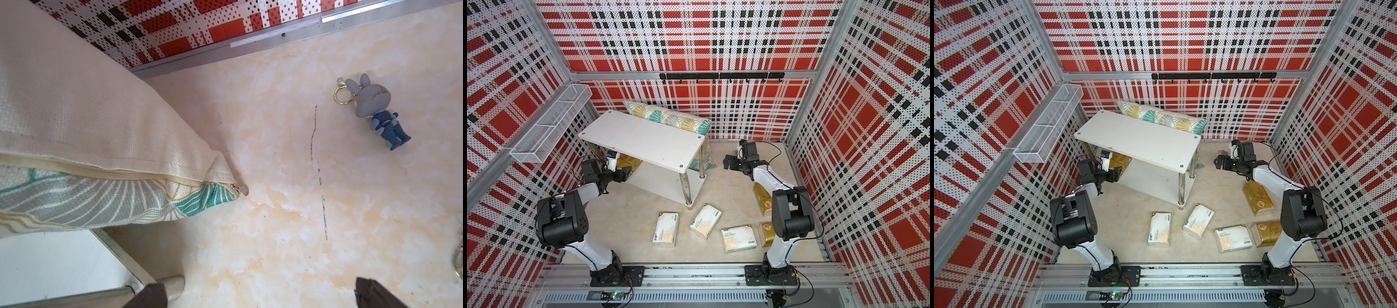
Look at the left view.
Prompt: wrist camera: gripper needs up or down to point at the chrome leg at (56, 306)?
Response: down

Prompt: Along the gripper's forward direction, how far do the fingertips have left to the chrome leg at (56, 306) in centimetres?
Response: 3cm

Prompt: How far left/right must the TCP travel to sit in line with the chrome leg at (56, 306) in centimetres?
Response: 14cm left

